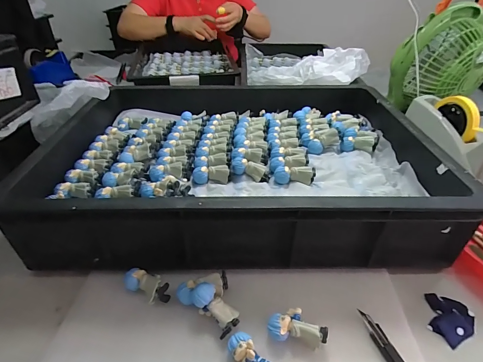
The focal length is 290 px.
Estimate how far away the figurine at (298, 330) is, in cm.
32.5
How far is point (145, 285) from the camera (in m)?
0.35
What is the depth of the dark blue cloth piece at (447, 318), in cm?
34.6
